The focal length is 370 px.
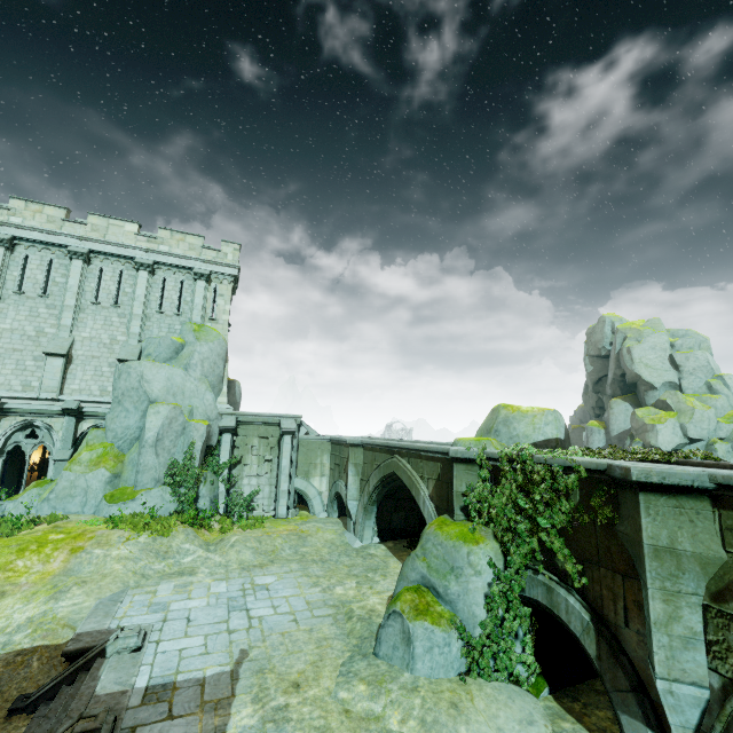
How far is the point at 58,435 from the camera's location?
1884cm

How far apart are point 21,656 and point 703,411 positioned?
145 ft

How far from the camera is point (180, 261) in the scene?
22.4 meters

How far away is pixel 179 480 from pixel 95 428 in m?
5.57

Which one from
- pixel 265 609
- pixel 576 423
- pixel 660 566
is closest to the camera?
pixel 660 566

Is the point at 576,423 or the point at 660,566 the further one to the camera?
the point at 576,423

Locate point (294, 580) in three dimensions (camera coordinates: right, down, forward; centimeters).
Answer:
(-261, 779, 1336)

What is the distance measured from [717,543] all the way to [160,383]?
21.4 metres

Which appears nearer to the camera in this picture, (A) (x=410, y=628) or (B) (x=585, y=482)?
(B) (x=585, y=482)

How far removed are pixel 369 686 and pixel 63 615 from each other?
9220 mm

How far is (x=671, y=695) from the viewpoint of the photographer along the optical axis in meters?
5.42

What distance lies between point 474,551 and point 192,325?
771 inches

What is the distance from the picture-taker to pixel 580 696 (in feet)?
25.7

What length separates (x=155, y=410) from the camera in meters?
18.2

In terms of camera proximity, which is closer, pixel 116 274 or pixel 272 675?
pixel 272 675

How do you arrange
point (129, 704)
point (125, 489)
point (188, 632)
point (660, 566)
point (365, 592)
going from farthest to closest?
point (125, 489) → point (365, 592) → point (188, 632) → point (129, 704) → point (660, 566)

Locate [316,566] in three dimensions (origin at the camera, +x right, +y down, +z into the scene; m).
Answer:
(-2.01, 8.06, 14.77)

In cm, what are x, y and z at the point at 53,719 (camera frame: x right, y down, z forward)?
(-624, 703, 730)

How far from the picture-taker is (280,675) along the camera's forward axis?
8172 mm

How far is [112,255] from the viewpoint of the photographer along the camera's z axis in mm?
21219

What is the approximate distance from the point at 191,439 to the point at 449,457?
1385 centimetres

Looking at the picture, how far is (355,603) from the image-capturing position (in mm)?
11656

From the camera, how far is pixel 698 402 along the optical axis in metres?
32.6
